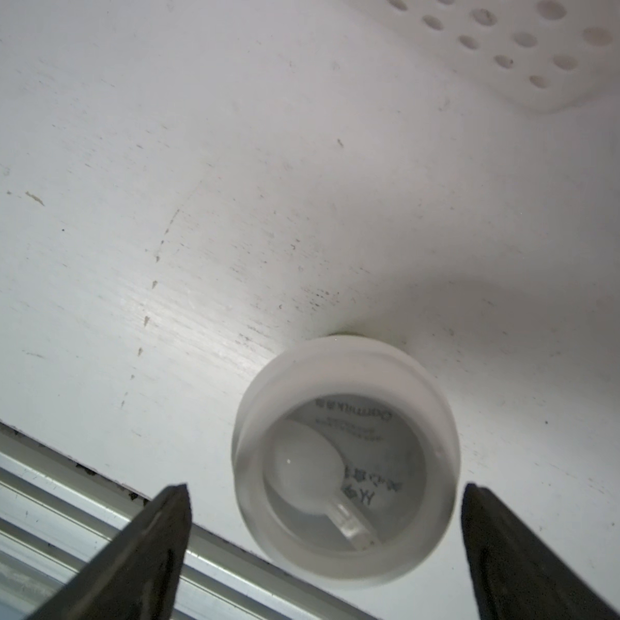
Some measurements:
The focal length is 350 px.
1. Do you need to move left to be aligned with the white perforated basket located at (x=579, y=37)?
no
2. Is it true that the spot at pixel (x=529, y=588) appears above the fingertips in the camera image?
no
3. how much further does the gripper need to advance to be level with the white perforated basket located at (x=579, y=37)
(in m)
0.056 meters
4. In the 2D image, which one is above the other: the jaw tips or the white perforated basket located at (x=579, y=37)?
the white perforated basket located at (x=579, y=37)
